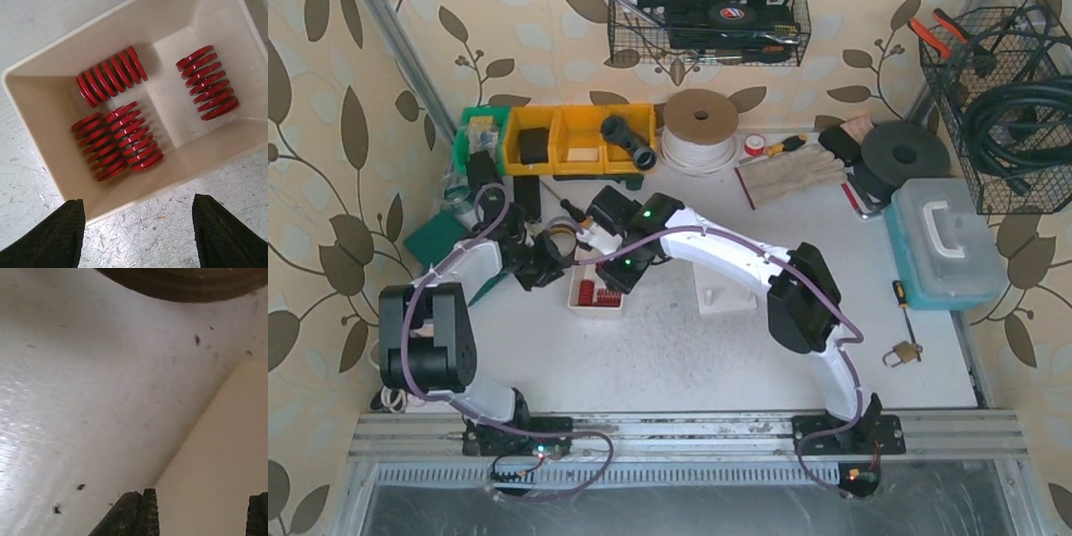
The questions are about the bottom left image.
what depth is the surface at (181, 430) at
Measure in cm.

15.1 centimeters

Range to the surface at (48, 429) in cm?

12.9 centimeters

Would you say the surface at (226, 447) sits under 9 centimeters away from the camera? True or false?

false

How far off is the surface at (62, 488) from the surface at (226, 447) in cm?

5.2 centimeters

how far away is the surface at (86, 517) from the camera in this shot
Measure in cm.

15.0 centimeters

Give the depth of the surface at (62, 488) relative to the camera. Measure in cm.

14.1 centimeters

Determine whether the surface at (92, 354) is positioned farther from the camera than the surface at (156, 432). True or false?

false

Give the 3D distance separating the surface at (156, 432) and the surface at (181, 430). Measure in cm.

1.0 centimeters

